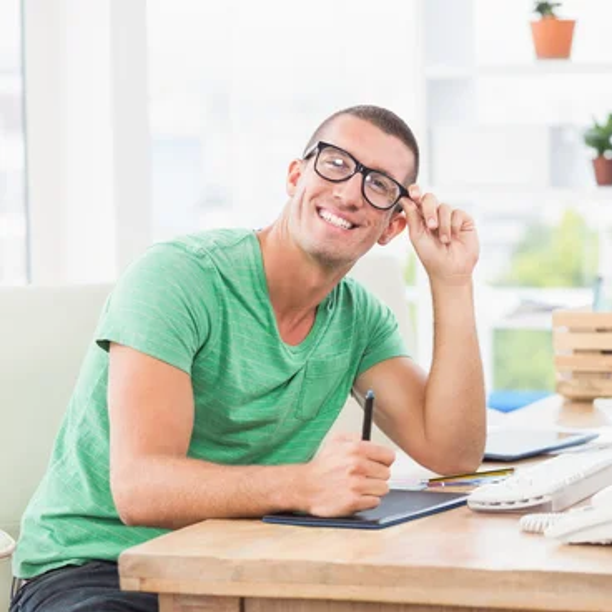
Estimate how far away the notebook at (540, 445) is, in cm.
227.3
